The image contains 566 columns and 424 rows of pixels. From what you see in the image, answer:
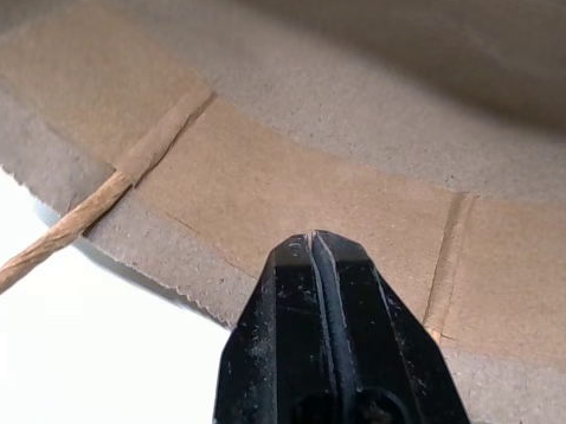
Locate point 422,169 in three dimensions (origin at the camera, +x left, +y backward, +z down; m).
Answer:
(-0.045, -0.155, -0.014)

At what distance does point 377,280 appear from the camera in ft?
0.249

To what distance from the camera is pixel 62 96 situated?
0.129m

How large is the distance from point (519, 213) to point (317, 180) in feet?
0.206

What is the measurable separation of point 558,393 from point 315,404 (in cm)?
8.1

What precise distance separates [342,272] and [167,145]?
0.082 metres

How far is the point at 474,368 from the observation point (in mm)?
112

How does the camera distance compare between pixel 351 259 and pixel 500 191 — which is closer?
pixel 351 259

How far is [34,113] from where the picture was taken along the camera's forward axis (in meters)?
0.125

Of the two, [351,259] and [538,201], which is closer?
[351,259]

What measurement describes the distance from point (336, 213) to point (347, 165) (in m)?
0.022

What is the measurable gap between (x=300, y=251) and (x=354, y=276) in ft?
0.041

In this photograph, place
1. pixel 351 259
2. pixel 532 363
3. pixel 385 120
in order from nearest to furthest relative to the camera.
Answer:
pixel 351 259 < pixel 532 363 < pixel 385 120

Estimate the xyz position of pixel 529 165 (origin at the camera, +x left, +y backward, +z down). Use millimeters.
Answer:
(-83, -159, -16)

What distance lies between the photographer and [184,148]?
0.141 metres

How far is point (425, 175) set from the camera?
0.504 ft

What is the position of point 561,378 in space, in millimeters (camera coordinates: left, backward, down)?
(-66, -113, 39)

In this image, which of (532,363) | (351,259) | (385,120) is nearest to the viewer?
(351,259)

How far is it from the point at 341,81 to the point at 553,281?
0.310 feet

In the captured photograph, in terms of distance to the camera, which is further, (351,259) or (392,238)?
(392,238)

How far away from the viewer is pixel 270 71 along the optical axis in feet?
0.549

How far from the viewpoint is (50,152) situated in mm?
123

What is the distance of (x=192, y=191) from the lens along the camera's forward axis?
13.3 centimetres
